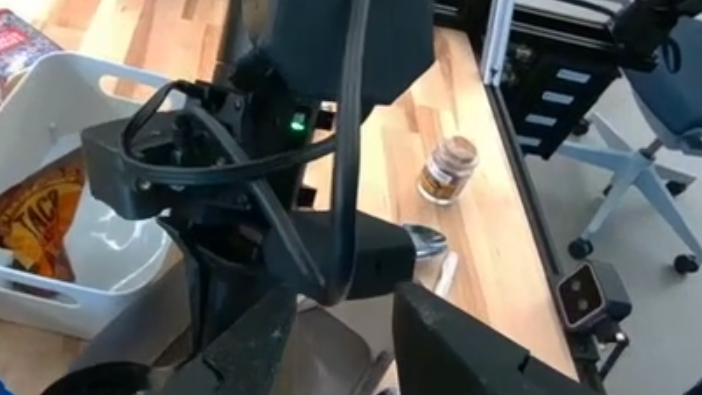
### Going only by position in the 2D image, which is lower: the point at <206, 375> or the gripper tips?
The point at <206, 375>.

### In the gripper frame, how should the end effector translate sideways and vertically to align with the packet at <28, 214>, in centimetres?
Left by 16.5 centimetres, then down by 5.9 centimetres.

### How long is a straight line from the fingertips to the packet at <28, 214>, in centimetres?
Roughly 27.2 centimetres.

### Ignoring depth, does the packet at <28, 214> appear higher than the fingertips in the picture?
Yes.

